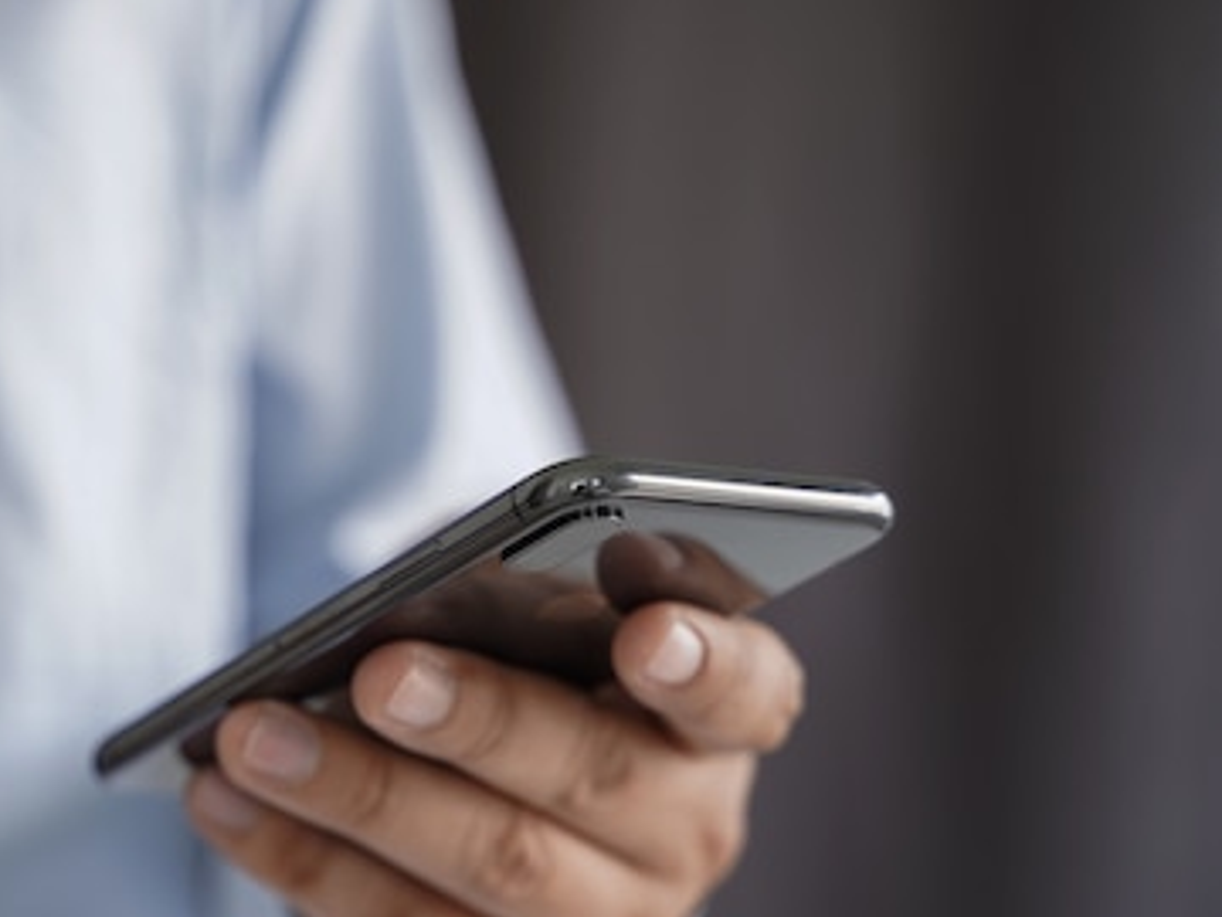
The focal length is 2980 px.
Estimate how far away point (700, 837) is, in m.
0.571
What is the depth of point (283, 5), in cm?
69.9
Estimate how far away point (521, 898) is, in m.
0.548
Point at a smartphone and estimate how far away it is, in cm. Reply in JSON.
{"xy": [531, 589], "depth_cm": 48.4}
